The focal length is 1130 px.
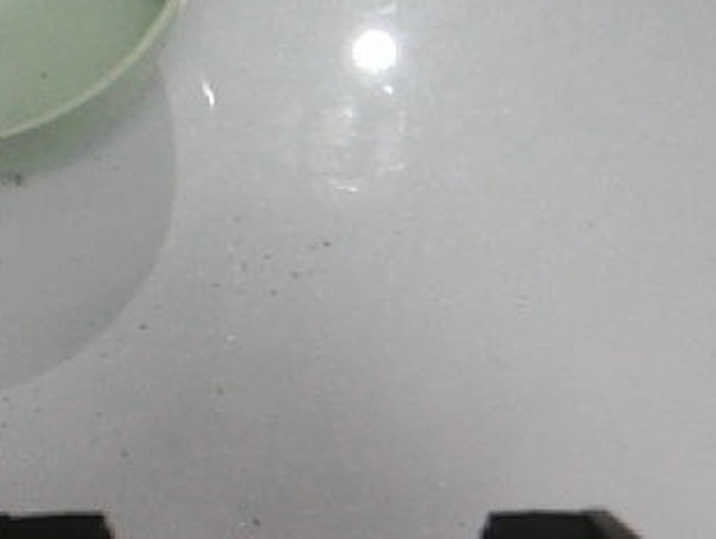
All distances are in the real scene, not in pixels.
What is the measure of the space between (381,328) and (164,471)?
0.236ft

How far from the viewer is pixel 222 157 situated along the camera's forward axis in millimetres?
334

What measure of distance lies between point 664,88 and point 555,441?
11.8cm

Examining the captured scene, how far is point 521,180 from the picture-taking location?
13.41 inches

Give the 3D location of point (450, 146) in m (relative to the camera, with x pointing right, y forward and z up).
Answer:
(0.027, 0.343, 0.037)

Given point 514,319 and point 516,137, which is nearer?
point 514,319

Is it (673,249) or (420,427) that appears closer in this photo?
(420,427)

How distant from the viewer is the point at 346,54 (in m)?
0.351

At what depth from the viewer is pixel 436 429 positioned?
31.0cm

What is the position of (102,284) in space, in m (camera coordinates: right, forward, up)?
(-0.072, 0.316, -0.004)

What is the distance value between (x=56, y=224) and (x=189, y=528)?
0.313ft

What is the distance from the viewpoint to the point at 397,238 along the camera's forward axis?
0.330 m

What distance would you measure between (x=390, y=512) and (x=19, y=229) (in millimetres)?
131

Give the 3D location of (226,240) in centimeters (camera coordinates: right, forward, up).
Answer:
(-3.8, 32.4, 0.8)

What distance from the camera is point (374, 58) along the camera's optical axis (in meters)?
0.352

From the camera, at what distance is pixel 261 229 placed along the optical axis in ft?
1.072

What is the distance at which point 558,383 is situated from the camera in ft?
1.044

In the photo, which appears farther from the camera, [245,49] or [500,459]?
[245,49]

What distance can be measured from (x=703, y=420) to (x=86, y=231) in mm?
180

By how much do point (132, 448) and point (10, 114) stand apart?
10.5 centimetres

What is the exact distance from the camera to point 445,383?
315 mm
